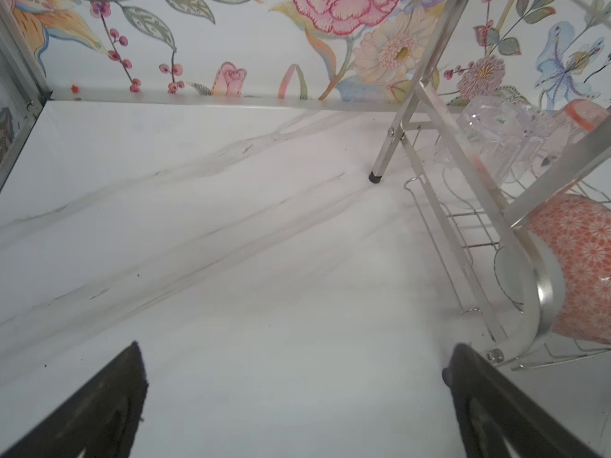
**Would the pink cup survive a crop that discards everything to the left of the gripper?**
yes

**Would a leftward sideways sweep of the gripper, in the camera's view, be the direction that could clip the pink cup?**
no

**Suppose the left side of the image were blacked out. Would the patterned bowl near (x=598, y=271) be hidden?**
no

